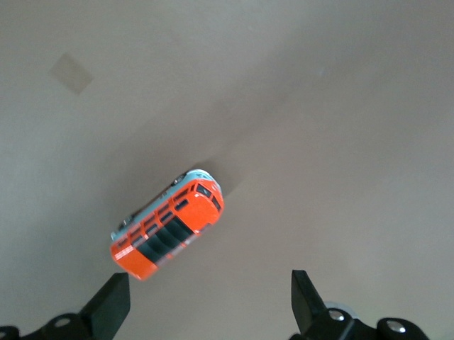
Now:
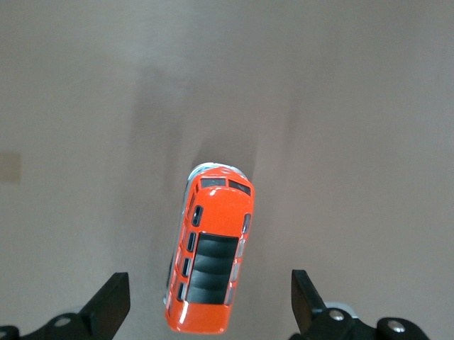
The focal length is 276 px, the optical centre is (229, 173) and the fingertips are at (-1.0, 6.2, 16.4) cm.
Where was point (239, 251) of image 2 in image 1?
[187, 241]
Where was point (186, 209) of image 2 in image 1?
[176, 194]
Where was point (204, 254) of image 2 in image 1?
[168, 228]
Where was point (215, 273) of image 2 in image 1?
[164, 243]
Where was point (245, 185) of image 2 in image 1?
[219, 205]
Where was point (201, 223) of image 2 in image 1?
[180, 211]
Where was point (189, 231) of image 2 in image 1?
[169, 210]
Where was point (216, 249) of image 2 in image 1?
[176, 230]
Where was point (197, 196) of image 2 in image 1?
[189, 193]
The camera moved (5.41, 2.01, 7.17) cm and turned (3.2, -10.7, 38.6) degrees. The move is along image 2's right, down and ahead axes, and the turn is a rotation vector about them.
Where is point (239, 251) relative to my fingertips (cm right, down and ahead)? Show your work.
In image 1: (187, 241)
Lens distortion: small
With the camera's turn undone = (187, 241) rotated by (-3.2, 10.7, -38.6) degrees = (292, 252)
Parallax in x = 292 - 239 = 53 px
Pixels from centre = 292 - 229 = 63 px
Depth = (focal length · move right - pixels from centre · move ahead) / parallax = (276 · 5.41 - 63 · 7.17) / 53 = (1493.16 - 451.71) / 53 = 1041.45 / 53 = 19.7 cm
Right of the camera = (x - centre x) · depth / focal length = (239 - 229) · 19.7 / 276 = 0.7 cm
Down from the camera = (y - centre y) · depth / focal length = (251 - 173) · 19.7 / 276 = 5.6 cm
Offset = (right, down, depth) - fingertips = (0.7, 5.6, 19.7) - (-1.0, 6.2, 16.4) = (1.7, -0.6, 3.3) cm
Between the fingers? no
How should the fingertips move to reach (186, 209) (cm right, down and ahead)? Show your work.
In image 1: (176, 194)
Lens distortion: small
With the camera's turn undone = (176, 194) rotated by (-3.2, 10.7, -38.6) degrees = (254, 220)
Parallax in x = 254 - 186 = 68 px
Pixels from centre = 254 - 229 = 25 px
Depth = (focal length · move right - pixels from centre · move ahead) / parallax = (276 · 5.41 - 25 · 7.17) / 68 = (1493.16 - 179.25) / 68 = 1313.91 / 68 = 19.3 cm
Right of the camera = (x - centre x) · depth / focal length = (186 - 229) · 19.3 / 276 = -3.0 cm
Down from the camera = (y - centre y) · depth / focal length = (209 - 173) · 19.3 / 276 = 2.5 cm
Offset = (right, down, depth) - fingertips = (-3.0, 2.5, 19.3) - (-1.0, 6.2, 16.4) = (-2.0, -3.7, 2.9) cm
Between the fingers? no
